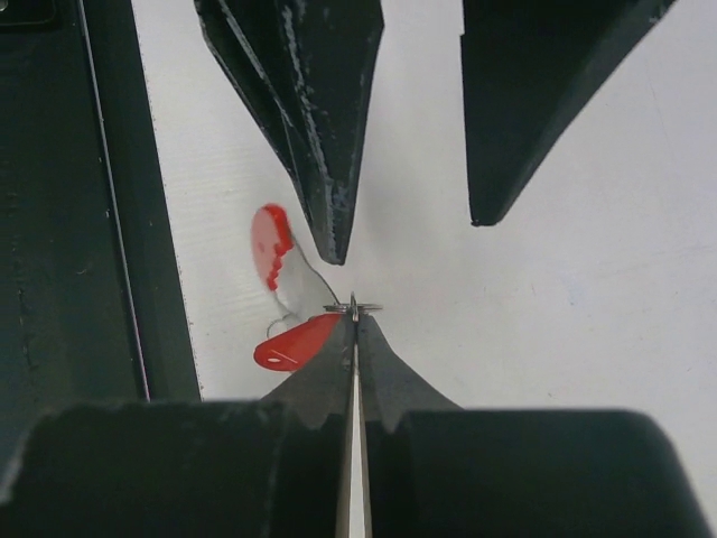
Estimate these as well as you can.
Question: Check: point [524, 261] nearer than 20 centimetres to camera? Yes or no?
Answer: no

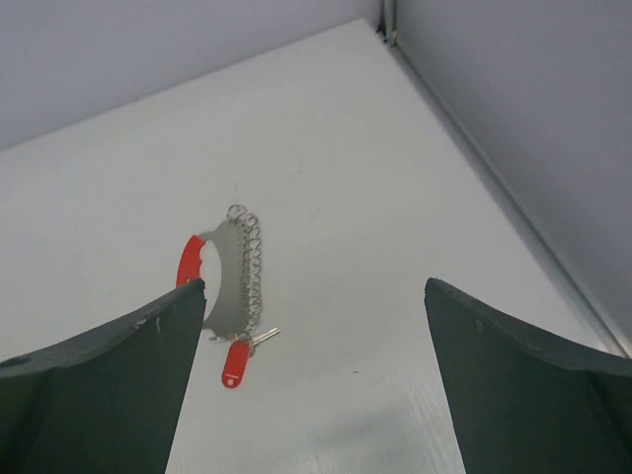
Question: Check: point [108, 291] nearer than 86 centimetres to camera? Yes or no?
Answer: yes

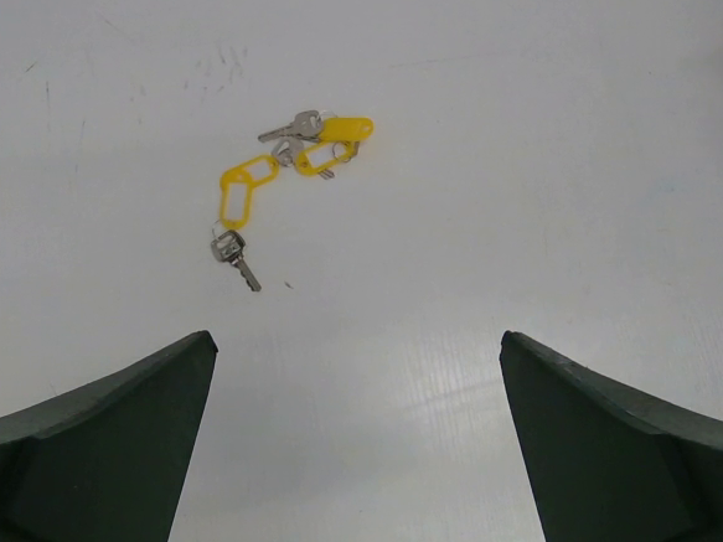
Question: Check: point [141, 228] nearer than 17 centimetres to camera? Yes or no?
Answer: no

